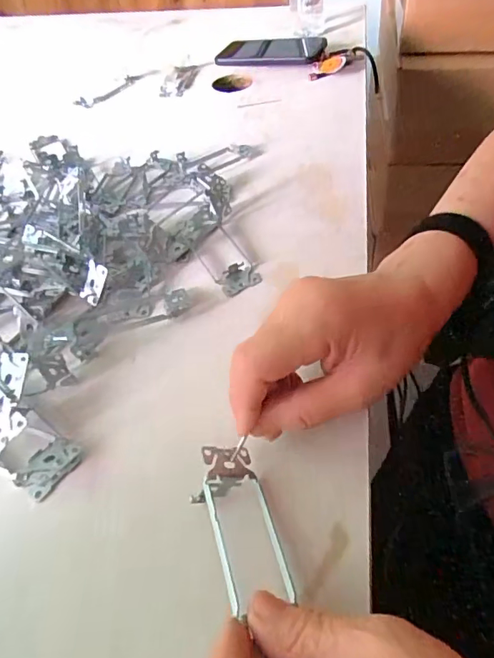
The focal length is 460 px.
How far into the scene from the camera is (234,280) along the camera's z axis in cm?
39.0

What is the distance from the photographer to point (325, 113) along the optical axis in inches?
21.92

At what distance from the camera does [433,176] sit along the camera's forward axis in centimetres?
94.1

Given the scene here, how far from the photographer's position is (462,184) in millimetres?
312

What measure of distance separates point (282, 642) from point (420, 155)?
933 millimetres

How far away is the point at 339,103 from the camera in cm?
56.2

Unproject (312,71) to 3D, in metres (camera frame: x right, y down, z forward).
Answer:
(0.093, -0.370, 0.608)

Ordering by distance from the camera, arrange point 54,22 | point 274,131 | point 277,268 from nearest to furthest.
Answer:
point 277,268 → point 274,131 → point 54,22

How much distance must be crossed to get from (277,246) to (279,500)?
0.715 feet

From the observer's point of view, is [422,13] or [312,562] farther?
[422,13]

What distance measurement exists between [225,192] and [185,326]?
0.168m

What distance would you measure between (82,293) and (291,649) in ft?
0.946

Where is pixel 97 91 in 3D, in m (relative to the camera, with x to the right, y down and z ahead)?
(-0.282, -0.454, 0.846)

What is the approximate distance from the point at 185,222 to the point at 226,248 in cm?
5.3

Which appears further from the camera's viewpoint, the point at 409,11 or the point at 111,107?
the point at 409,11

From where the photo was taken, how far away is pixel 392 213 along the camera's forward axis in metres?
0.999

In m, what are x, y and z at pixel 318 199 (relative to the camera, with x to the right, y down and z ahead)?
(0.075, -0.138, 0.463)

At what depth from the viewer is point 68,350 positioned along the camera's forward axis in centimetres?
36.6

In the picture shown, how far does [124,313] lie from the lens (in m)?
0.383

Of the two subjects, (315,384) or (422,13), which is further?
(422,13)

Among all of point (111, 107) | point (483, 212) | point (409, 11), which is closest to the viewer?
point (483, 212)

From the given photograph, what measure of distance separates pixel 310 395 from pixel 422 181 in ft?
2.806

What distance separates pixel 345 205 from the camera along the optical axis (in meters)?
0.453
